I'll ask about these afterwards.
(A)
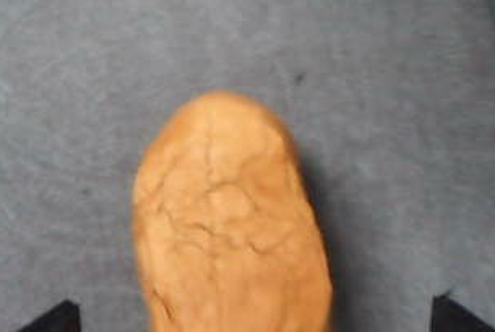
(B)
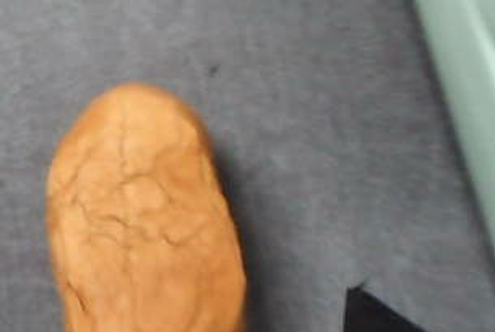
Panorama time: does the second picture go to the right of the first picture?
yes
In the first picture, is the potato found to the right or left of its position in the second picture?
right
